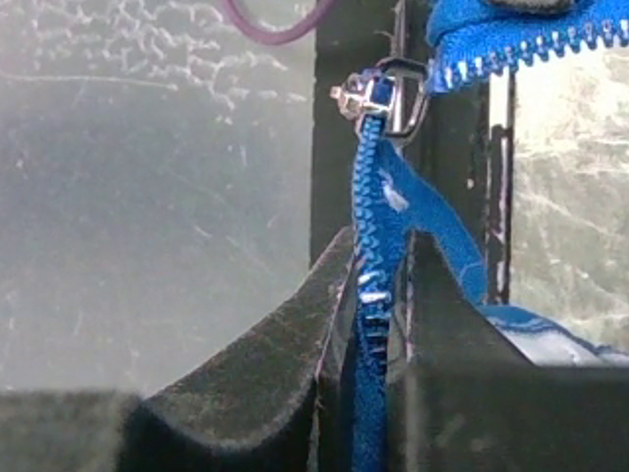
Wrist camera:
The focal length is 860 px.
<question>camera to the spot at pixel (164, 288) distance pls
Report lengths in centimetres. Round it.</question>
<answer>approx. 56 centimetres</answer>
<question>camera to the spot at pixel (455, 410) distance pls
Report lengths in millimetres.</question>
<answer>approx. 33 millimetres</answer>
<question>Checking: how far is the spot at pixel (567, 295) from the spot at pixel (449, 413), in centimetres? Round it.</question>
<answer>approx. 41 centimetres</answer>
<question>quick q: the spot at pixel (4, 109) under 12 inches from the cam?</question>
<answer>no</answer>
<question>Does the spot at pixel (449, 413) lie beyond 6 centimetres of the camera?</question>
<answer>no</answer>
